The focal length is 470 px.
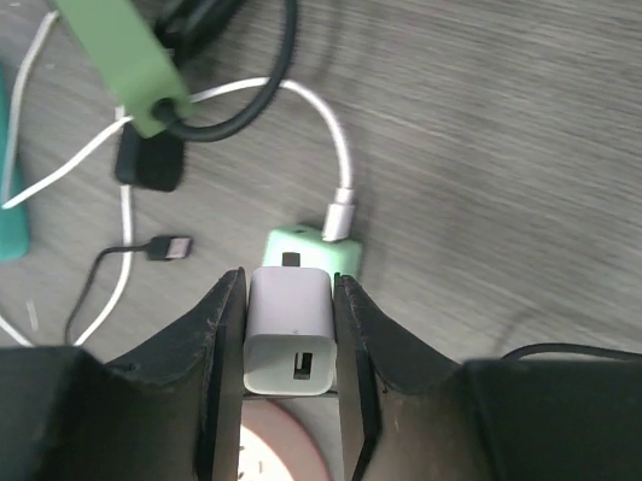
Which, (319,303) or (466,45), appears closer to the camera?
(319,303)

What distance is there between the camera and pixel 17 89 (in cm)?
32.0

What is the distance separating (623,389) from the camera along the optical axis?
0.034 m

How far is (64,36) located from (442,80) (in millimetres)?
247

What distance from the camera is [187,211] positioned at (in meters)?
0.270

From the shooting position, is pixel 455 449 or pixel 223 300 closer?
pixel 455 449

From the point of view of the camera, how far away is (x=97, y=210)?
0.305m

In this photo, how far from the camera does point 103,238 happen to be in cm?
30.6

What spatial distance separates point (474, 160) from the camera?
199mm

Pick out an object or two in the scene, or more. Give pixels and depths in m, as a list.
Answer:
- white USB charger plug (292, 328): 0.126 m
- small green adapter (313, 253): 0.211 m

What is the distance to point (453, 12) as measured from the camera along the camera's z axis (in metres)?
0.193

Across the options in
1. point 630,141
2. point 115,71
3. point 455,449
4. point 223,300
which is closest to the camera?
point 455,449

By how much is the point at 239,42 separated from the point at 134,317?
0.603 ft

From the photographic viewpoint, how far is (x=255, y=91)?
0.239 metres

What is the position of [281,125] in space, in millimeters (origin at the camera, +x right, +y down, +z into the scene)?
(-20, -58, 235)

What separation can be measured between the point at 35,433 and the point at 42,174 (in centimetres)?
34.9

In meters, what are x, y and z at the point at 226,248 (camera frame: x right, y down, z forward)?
(-0.053, 0.005, 0.263)

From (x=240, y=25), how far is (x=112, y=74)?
2.95 inches
